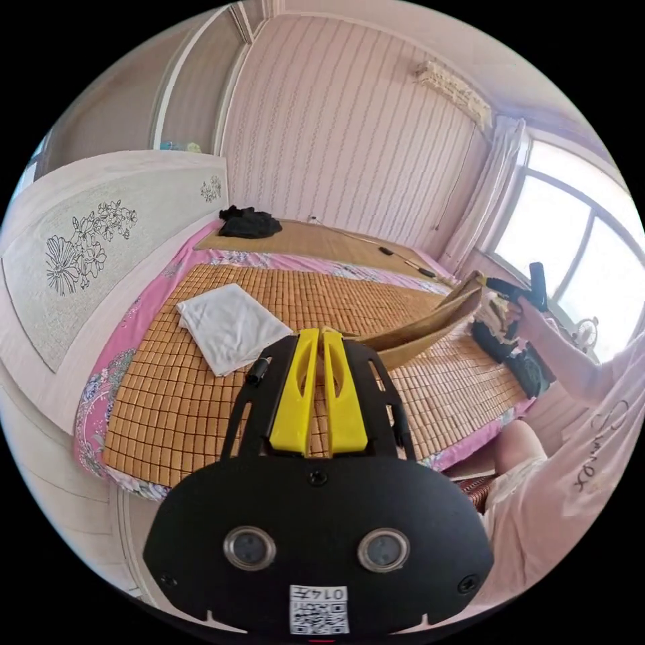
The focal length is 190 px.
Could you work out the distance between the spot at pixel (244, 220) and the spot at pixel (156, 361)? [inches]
Around 44.1 inches
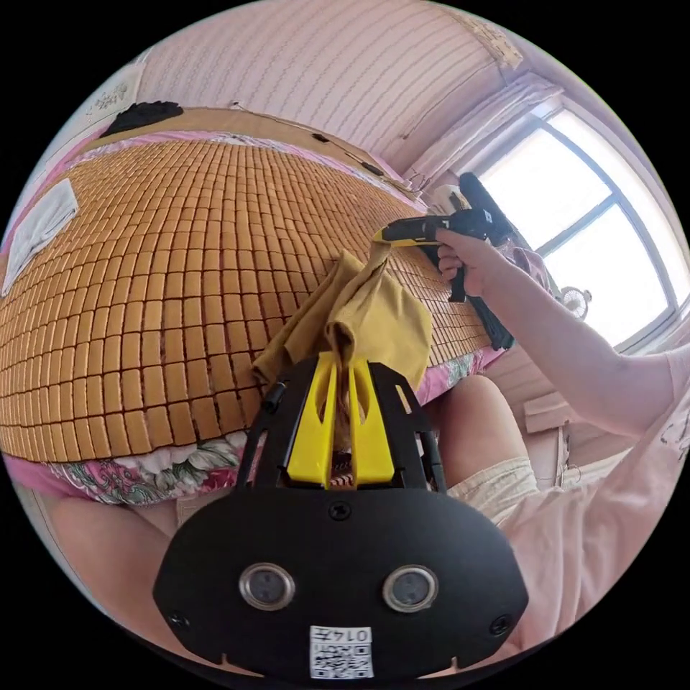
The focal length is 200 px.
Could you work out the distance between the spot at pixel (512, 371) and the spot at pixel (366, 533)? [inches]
Around 70.0 inches
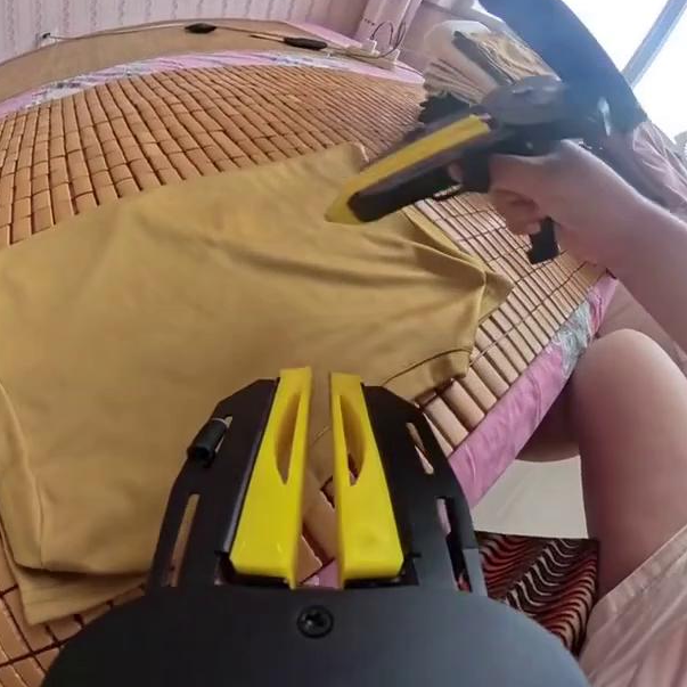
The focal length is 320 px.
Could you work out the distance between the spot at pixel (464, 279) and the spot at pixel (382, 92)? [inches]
Around 26.0 inches
